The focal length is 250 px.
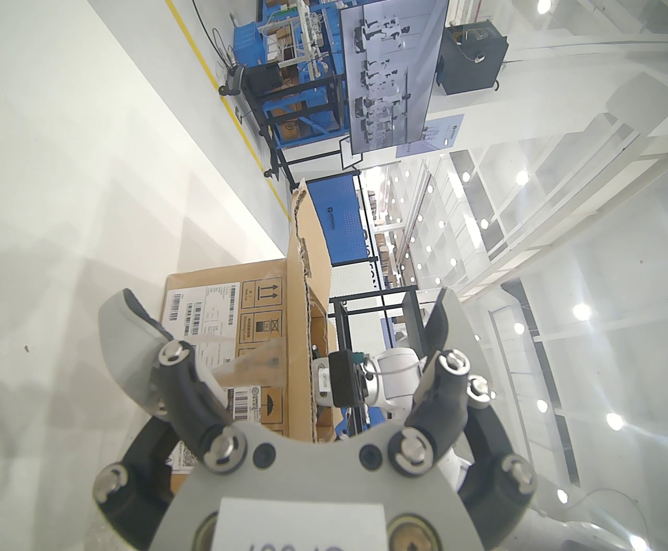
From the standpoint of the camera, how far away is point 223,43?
2112 millimetres

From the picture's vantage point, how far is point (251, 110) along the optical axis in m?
2.37

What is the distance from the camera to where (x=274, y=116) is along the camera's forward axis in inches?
108.76

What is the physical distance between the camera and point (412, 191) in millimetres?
5162

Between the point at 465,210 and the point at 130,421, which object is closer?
the point at 130,421

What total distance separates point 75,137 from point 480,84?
3966 mm

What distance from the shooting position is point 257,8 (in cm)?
323.0

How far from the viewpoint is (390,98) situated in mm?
2346

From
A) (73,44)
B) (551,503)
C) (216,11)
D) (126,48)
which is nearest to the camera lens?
(73,44)

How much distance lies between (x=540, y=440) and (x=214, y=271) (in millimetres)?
6498

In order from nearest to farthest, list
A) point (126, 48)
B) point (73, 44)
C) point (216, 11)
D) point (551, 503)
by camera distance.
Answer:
point (73, 44) < point (126, 48) < point (216, 11) < point (551, 503)

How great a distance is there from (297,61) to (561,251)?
4894mm

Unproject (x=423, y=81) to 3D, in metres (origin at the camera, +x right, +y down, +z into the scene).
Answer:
(0.964, -1.833, 2.211)

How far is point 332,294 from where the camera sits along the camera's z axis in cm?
338.0

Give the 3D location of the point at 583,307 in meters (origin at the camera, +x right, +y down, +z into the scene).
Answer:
(4.224, 0.428, 3.716)

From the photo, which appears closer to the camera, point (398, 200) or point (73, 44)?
point (73, 44)

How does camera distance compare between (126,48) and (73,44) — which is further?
(126,48)

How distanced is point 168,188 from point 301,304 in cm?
25.7

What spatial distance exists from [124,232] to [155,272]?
5.5 cm

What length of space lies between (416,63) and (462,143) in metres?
1.74

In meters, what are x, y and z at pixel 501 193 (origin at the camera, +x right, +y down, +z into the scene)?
(3.344, -1.590, 4.432)

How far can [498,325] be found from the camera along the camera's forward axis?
5046 millimetres

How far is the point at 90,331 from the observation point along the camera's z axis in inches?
7.90
